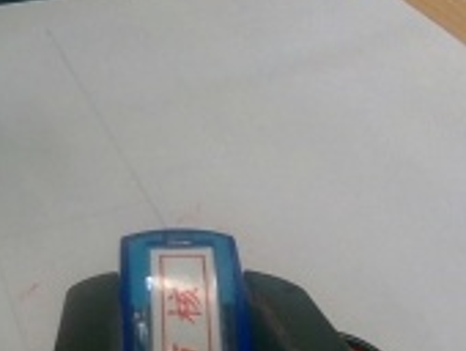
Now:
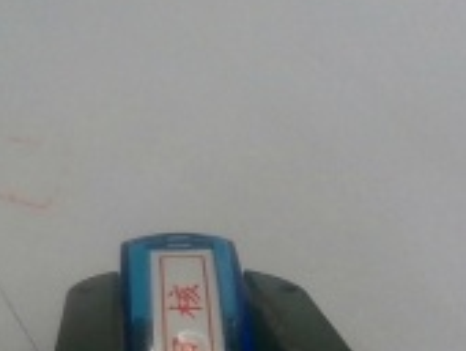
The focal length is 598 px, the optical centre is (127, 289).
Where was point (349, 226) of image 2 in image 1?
[420, 308]
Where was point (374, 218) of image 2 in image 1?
[435, 306]
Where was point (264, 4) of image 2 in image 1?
[375, 173]
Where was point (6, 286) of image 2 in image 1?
hidden
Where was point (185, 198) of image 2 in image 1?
[322, 277]
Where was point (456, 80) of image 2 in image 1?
out of view
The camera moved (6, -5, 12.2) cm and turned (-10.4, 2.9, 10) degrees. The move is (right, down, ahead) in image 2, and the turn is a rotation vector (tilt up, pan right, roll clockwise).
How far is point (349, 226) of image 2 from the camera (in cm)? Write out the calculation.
In image 1: (420, 308)
Lens distortion: small
Without the rotation = (420, 308) rotated by (10.4, -2.9, -10) degrees = (378, 151)
Parallax in y = 151 - 226 = -75 px
Pixels from centre = 151 - 289 = -138 px
Depth = (focal length * move down - pixels from centre * move ahead) / parallax = (598 * (-5) - (-138) * 12.2) / (-75) = (-2990 - (-1683.6)) / (-75) = -1306.4 / (-75) = 17.4 cm
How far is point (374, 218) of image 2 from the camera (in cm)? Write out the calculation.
In image 1: (435, 306)
Lens distortion: small
Without the rotation = (435, 306) rotated by (10.4, -2.9, -10) degrees = (392, 147)
Parallax in y = 147 - 218 = -71 px
Pixels from centre = 147 - 289 = -142 px
Depth = (focal length * move down - pixels from centre * move ahead) / parallax = (598 * (-5) - (-142) * 12.2) / (-71) = (-2990 - (-1732.4)) / (-71) = -1257.6 / (-71) = 17.7 cm
